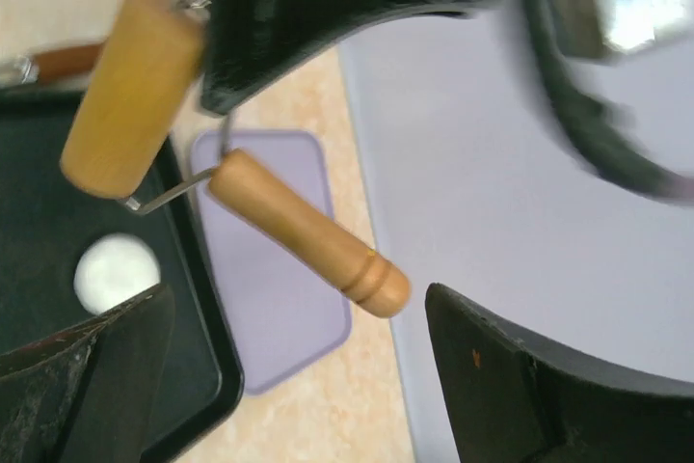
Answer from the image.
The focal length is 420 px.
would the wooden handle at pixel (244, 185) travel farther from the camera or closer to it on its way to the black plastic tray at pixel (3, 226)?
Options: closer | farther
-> farther
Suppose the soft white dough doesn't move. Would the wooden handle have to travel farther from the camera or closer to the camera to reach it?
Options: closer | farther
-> farther
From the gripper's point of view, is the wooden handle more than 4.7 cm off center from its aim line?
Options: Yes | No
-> No
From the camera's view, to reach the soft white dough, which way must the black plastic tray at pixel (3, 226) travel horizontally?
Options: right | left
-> right
